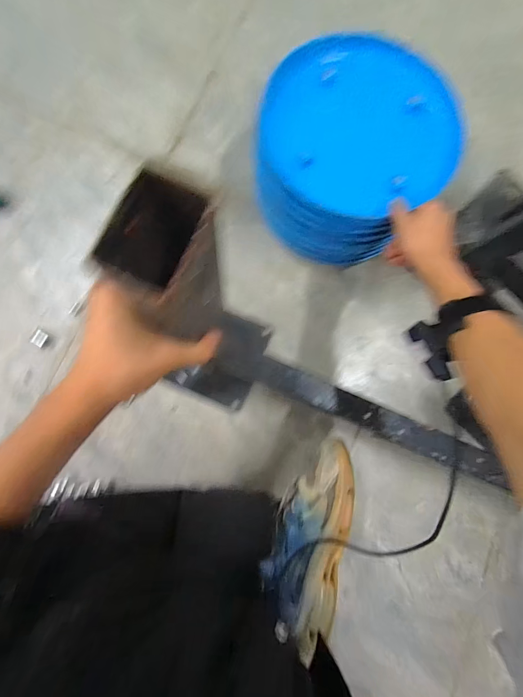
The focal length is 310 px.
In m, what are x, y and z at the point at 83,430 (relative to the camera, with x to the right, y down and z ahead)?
(-0.127, 0.058, 0.224)

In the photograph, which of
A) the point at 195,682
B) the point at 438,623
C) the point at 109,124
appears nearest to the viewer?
the point at 195,682

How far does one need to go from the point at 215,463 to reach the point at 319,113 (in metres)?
0.575

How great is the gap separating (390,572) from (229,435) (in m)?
0.350

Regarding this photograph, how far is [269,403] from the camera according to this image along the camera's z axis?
543mm

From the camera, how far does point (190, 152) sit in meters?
0.600

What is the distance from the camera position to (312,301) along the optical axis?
1.882 ft

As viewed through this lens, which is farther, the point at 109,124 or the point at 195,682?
the point at 109,124

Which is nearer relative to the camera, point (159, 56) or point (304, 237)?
point (304, 237)

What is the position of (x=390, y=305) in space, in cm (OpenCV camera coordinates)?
(23.9, -8.0, 58.4)

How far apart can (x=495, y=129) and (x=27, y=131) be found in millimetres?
966

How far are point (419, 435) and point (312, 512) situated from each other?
0.185 metres

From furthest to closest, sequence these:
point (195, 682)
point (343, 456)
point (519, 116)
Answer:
point (519, 116), point (343, 456), point (195, 682)

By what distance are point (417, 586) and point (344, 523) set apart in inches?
9.16

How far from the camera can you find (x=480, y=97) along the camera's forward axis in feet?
2.374

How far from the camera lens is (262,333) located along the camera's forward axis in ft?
1.832

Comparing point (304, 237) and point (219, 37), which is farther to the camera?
point (219, 37)

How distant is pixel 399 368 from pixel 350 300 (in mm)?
152

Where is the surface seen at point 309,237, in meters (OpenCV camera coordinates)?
(0.080, -0.183, 0.521)

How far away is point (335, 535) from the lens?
1.421 feet

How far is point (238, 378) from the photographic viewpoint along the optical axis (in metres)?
0.542

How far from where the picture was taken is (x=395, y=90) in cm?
46.5

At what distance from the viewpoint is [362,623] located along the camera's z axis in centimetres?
51.2
